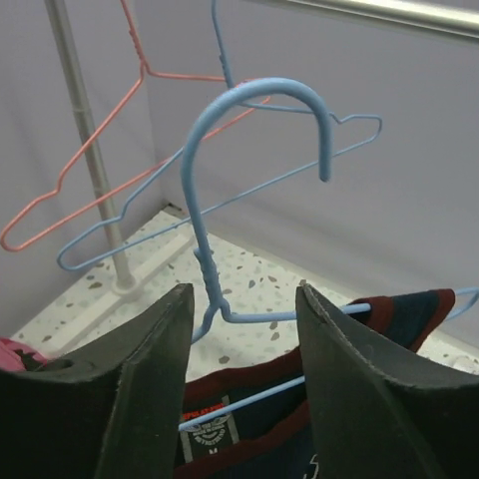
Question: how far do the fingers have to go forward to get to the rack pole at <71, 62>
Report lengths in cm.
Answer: 37.3cm

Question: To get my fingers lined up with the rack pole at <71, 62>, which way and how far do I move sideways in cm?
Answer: 20.4cm left

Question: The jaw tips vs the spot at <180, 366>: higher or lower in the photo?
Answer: higher

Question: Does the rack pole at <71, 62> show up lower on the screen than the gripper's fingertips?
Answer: no

